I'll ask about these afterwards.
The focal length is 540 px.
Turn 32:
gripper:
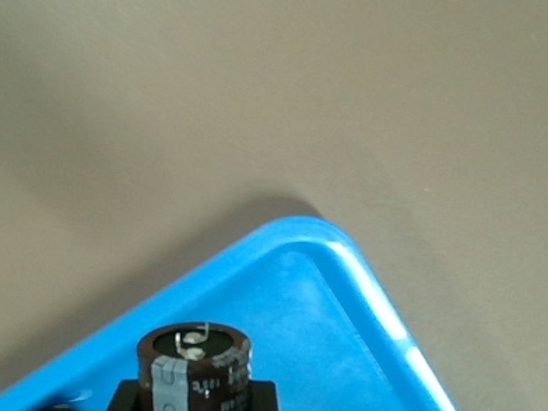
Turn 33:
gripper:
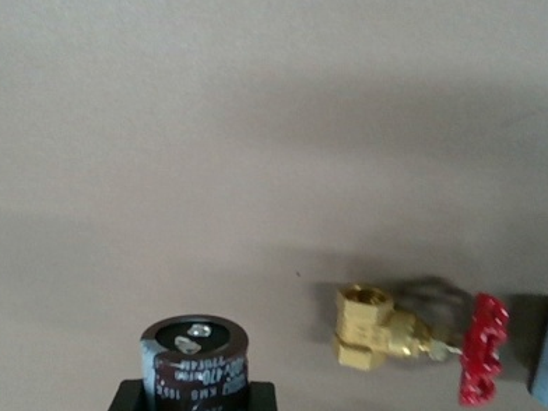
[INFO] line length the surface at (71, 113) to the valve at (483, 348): 9 in
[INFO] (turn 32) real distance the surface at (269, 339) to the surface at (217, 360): 8 in
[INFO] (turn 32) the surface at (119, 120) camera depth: 12 in
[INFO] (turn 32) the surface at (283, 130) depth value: 12 in
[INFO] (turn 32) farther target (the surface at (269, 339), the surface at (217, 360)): the surface at (269, 339)
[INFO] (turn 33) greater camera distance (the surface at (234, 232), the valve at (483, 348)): the surface at (234, 232)
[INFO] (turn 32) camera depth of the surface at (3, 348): 12 in
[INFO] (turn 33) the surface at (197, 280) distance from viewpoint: 11 in
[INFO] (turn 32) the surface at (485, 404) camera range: 14 in
